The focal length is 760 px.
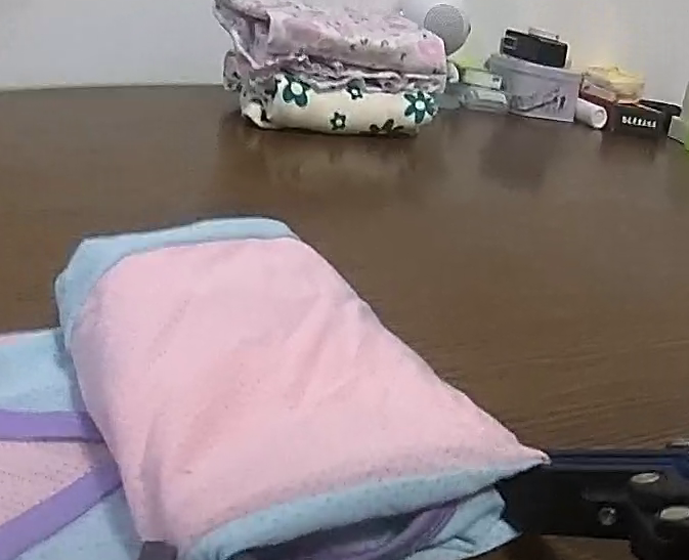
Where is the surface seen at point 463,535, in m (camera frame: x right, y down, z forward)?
(0.035, 0.070, 0.204)

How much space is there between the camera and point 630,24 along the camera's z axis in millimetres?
987

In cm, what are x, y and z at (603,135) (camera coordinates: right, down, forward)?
(31.6, -17.8, 87.9)

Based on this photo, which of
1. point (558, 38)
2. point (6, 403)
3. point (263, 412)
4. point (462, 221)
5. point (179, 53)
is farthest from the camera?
point (558, 38)

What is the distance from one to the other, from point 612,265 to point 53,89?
1.723 feet

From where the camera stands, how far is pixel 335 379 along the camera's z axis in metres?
0.217

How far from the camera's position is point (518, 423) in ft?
0.888

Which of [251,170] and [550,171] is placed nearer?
[251,170]

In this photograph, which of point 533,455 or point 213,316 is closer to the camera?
point 533,455

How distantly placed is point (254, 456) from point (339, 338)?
5.9 centimetres

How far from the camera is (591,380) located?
31.0 cm

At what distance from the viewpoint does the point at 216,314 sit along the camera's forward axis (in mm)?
228

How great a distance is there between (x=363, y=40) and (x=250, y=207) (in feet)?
0.787

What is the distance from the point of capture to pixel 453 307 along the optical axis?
35.3cm

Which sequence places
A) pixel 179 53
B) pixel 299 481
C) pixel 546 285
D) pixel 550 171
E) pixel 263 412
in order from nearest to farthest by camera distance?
pixel 299 481, pixel 263 412, pixel 546 285, pixel 550 171, pixel 179 53

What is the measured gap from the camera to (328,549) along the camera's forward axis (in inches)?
7.09

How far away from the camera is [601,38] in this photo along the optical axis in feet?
3.216

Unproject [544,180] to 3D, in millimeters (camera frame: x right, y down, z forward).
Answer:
(163, -82, 603)

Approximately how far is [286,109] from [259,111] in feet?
0.084

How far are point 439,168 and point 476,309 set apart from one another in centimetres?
24.8

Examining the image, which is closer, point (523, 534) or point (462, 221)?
point (523, 534)

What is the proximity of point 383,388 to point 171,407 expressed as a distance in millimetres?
61

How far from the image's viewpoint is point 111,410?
0.642ft
